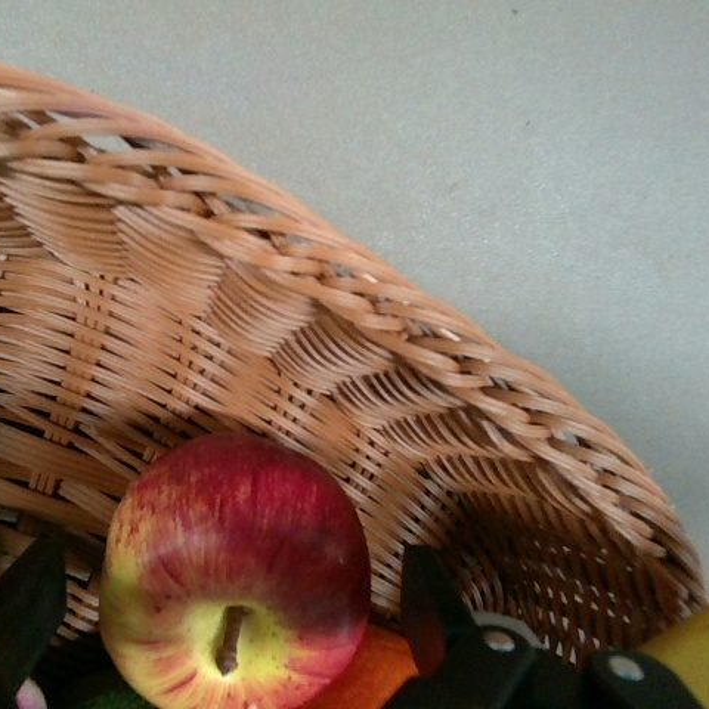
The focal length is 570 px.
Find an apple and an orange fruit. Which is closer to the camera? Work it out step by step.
Apple: pixel (234, 591), depth ≈ 13.0 cm
Orange fruit: pixel (381, 665), depth ≈ 16.1 cm
Compare the depths: 13.0 < 16.1
Closer: apple
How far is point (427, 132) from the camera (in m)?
0.174
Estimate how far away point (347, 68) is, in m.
0.167
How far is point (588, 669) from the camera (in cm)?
9.8
